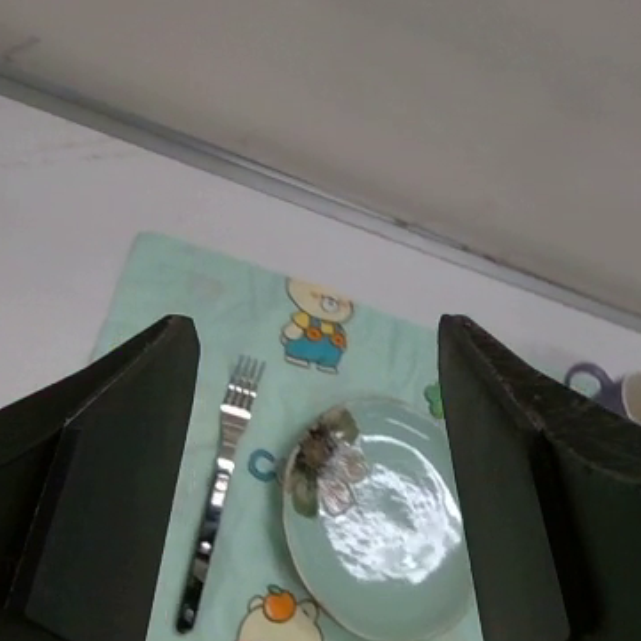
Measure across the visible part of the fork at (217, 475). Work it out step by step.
Actual size ≈ 22.0 cm
Opposite edges: (176, 630), (250, 357)
Size in pixels = √((250 - 176)² + (630 - 357)²) = 283 px
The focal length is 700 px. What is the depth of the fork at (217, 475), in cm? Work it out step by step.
Distance = focal length · actual size / size in pixels = 700 · 22.0 / 283 = 54.4 cm
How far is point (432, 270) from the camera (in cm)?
77.2
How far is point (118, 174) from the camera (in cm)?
66.3
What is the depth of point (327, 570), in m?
0.552
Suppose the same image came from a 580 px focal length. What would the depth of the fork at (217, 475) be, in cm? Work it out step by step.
Distance = focal length · actual size / size in pixels = 580 · 22.0 / 283 = 45.1 cm
